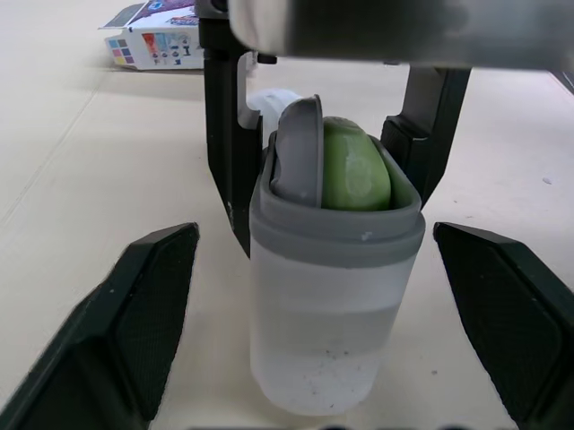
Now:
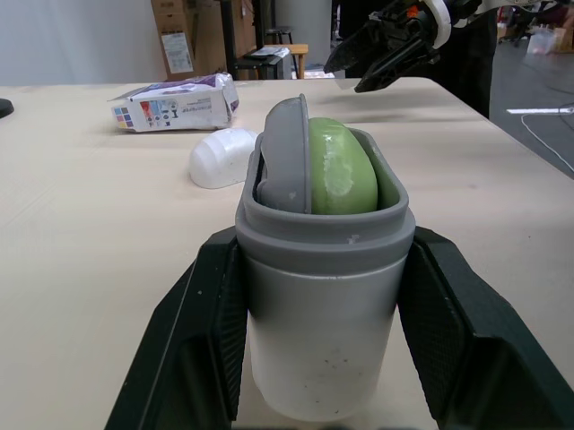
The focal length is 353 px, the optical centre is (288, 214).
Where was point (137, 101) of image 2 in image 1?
[138, 32]
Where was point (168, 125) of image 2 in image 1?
[178, 64]
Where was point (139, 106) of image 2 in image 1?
[141, 38]
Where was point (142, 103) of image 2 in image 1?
[144, 35]
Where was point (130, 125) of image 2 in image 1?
[130, 62]
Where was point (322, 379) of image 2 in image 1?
moved
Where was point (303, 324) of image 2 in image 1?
moved
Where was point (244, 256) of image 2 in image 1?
on the gripper
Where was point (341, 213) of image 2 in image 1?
moved
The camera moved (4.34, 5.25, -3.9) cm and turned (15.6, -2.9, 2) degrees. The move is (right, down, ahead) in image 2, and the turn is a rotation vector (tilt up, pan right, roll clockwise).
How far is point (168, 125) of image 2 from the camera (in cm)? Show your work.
Same point in image 1: (178, 64)
Lens distortion: small
Corrected for the turn = (178, 64) rotated by (-15.6, 2.9, -2) degrees = (201, 172)
Disparity in y = 172 - 125 = 47 px
Pixels from centre = 172 - 214 = -42 px
Depth = (focal length * move down - pixels from centre * move ahead) / disparity = (353 * 5.25 - (-42) * (-3.9)) / 47 = (1853.25 - 163.8) / 47 = 1689.45 / 47 = 35.9 cm
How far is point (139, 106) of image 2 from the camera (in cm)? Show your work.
Same point in image 1: (141, 38)
Lens distortion: small
Corrected for the turn = (141, 38) rotated by (-15.6, 2.9, -2) degrees = (169, 152)
Disparity in y = 152 - 106 = 46 px
Pixels from centre = 152 - 214 = -62 px
Depth = (focal length * move down - pixels from centre * move ahead) / disparity = (353 * 5.25 - (-62) * (-3.9)) / 46 = (1853.25 - 241.8) / 46 = 1611.45 / 46 = 35.0 cm
